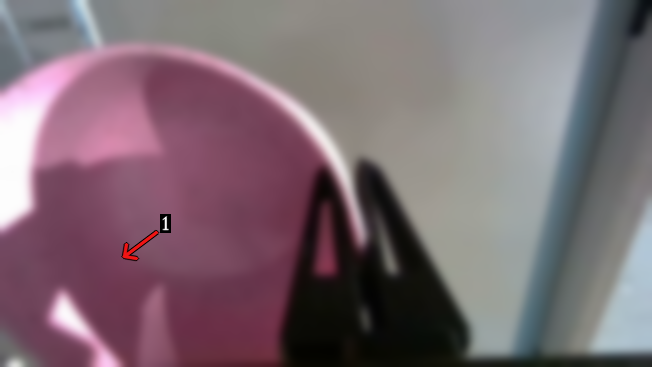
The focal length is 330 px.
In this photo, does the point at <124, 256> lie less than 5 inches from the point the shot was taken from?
no
